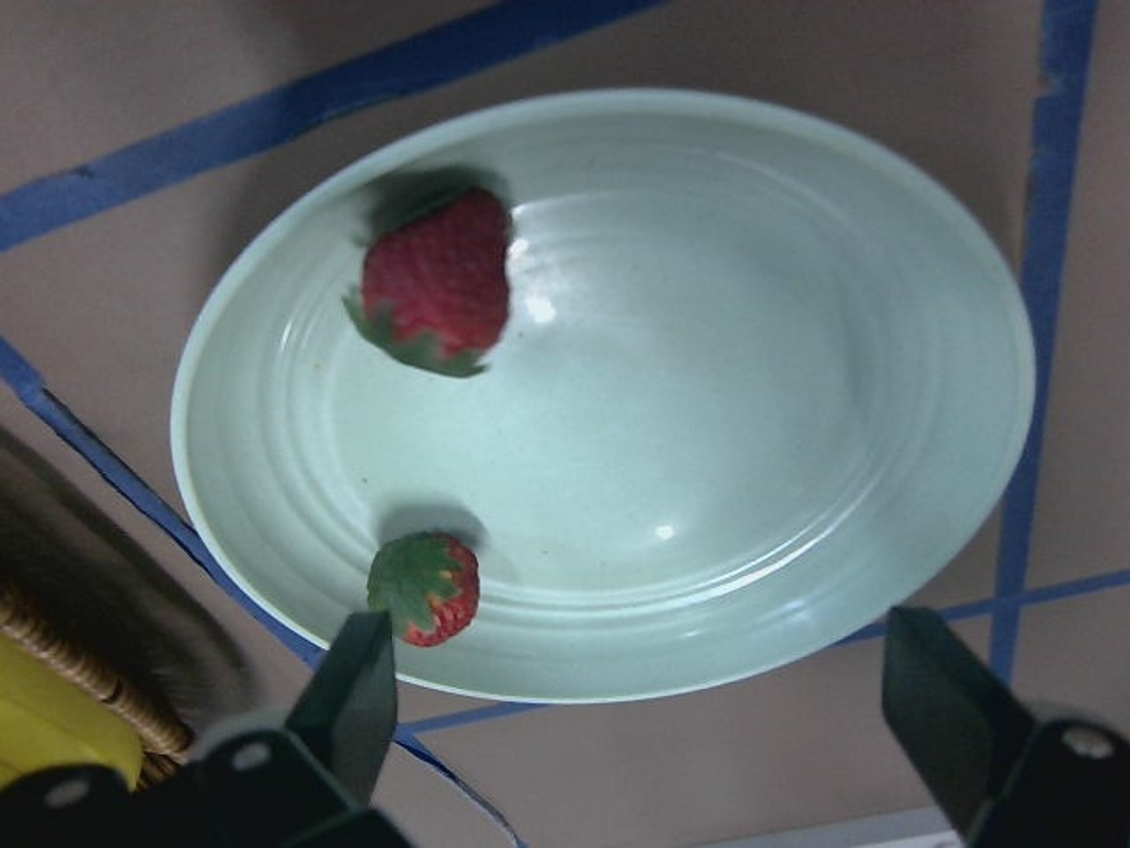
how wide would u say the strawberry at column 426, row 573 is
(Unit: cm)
3.0 centimeters
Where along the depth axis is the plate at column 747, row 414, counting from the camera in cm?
20.8 centimeters
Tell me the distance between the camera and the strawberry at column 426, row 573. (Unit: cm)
22.1 centimeters
